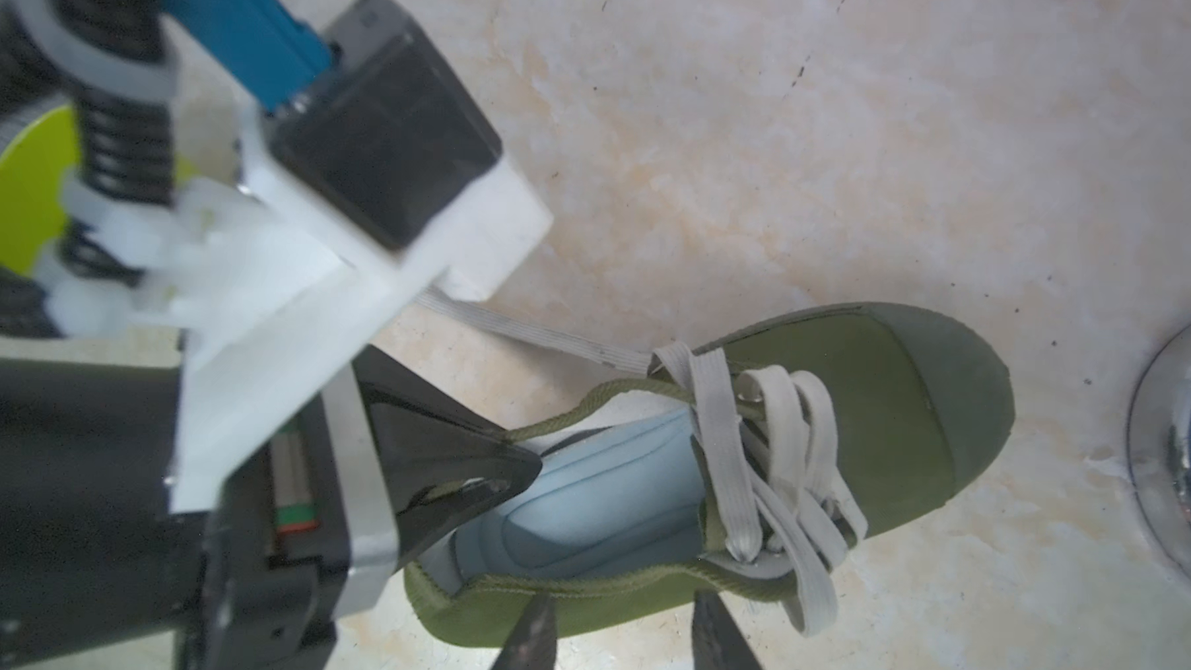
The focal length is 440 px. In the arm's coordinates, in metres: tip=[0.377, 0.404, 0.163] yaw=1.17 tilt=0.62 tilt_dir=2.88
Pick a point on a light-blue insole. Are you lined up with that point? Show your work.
Light-blue insole: at (587, 506)
Going straight down, the gripper lands at: (657, 485)
Error right in the image: about -0.029 m
Error up in the image: about -0.004 m
Image right, in the arm's axes = (cos(yaw), sin(yaw)) = (cos(1.17), sin(1.17)) = (0.390, 0.921)
Image up, in the arm's axes = (-sin(yaw), cos(yaw)) = (-0.921, 0.390)
Move = error right * image right + error up * image up = -0.029 * (0.390, 0.921) + (-0.004) * (-0.921, 0.390) = (-0.008, -0.028) m
Goal = tip + move = (0.377, 0.404) + (-0.008, -0.028) = (0.369, 0.376) m
Distance to move = sqrt((-0.008)^2 + (-0.028)^2) = 0.029 m
Lined up (within 0.02 m)? 0.029 >= 0.02, so no
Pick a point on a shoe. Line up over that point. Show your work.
Shoe: at (781, 440)
Going straight down, the gripper lands at: (657, 485)
Error right in the image: about 0.043 m
Error up in the image: about 0.028 m
Image right, in the arm's axes = (cos(yaw), sin(yaw)) = (cos(1.17), sin(1.17)) = (0.390, 0.921)
Image up, in the arm's axes = (-sin(yaw), cos(yaw)) = (-0.921, 0.390)
Move = error right * image right + error up * image up = 0.043 * (0.390, 0.921) + 0.028 * (-0.921, 0.390) = (-0.009, 0.051) m
Goal = tip + move = (0.377, 0.404) + (-0.009, 0.051) = (0.368, 0.455) m
Distance to move = sqrt((-0.009)^2 + 0.051^2) = 0.052 m
Lined up before moving (within 0.02 m)? 0.052 >= 0.02, so no
